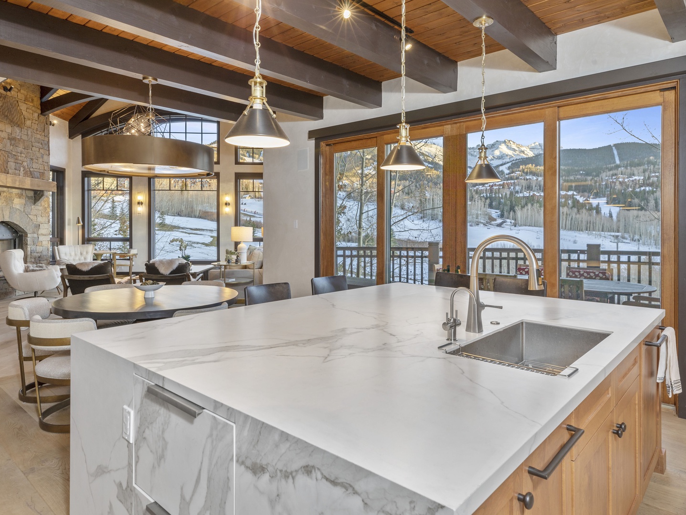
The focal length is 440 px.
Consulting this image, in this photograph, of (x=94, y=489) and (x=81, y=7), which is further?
(x=81, y=7)

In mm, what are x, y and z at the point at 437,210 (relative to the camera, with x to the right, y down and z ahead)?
(926, -467, 4352)

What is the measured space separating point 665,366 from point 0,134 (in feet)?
34.2

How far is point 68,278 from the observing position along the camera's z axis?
5729mm

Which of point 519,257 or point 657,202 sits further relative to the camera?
point 519,257

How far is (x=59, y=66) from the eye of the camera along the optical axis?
386 centimetres

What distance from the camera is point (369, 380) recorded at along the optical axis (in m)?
1.15

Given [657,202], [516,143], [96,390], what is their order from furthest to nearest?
[516,143] → [657,202] → [96,390]

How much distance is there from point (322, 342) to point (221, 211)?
10762 mm

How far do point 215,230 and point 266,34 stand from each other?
8751 mm

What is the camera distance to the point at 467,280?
309 cm

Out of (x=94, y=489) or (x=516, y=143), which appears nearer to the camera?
(x=94, y=489)

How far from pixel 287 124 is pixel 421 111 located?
2.02 metres

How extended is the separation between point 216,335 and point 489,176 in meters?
1.97

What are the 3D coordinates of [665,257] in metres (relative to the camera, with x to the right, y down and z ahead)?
(2.28, 0.00, 3.13)

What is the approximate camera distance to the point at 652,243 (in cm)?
320

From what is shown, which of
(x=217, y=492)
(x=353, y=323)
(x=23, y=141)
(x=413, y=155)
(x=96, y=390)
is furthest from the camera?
(x=23, y=141)

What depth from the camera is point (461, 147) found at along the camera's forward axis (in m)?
4.15

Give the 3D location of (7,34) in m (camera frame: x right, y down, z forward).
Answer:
(-2.26, -1.50, 2.97)

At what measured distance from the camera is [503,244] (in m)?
3.95

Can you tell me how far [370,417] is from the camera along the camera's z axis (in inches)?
36.2

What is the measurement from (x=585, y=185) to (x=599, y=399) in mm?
2598

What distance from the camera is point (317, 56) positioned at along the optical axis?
397cm
